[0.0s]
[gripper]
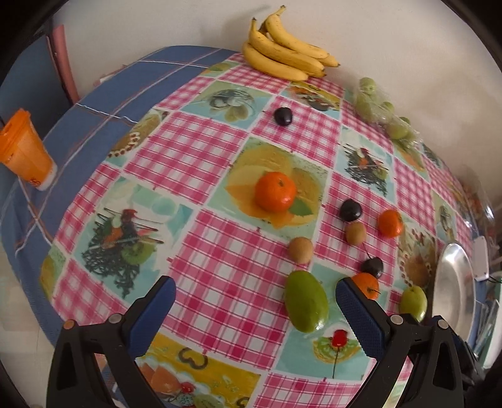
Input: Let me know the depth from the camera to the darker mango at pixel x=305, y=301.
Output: 141 mm.
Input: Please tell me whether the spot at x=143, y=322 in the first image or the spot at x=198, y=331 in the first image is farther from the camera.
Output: The spot at x=198, y=331 in the first image.
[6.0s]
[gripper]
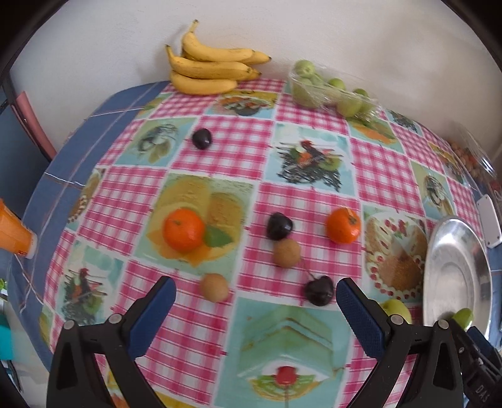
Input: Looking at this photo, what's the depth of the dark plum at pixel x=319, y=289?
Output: 150 mm.
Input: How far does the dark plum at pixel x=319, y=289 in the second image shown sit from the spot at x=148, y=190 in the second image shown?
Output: 226 mm.
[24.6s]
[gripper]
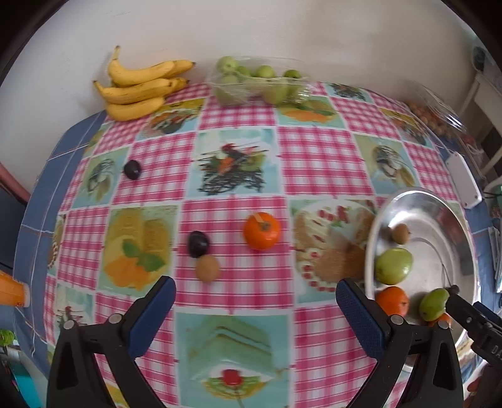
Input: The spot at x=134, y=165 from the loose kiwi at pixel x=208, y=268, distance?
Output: 188 mm.
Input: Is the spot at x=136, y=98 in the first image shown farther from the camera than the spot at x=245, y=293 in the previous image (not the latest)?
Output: Yes.
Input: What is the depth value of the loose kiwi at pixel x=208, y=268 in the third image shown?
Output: 171 mm.
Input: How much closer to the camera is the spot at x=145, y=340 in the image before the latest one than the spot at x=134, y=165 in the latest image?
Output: 167 mm.
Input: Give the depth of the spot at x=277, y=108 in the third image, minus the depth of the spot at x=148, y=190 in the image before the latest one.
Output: 70 mm.
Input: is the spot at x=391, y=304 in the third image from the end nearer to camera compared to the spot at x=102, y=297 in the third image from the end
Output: No.
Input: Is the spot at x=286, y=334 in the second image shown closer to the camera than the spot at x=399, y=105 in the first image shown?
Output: Yes.
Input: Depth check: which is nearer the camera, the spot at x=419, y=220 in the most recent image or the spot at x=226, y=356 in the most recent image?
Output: The spot at x=226, y=356 in the most recent image.
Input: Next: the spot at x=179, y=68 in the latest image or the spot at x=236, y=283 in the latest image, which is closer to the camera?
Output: The spot at x=236, y=283 in the latest image.
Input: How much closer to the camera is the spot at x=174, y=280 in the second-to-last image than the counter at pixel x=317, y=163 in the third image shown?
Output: 70 mm.
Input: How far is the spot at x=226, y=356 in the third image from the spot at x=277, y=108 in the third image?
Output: 358 mm.
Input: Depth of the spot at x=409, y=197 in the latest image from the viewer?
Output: 187 mm.
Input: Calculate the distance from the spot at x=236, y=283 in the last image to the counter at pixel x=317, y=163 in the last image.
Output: 181 mm.
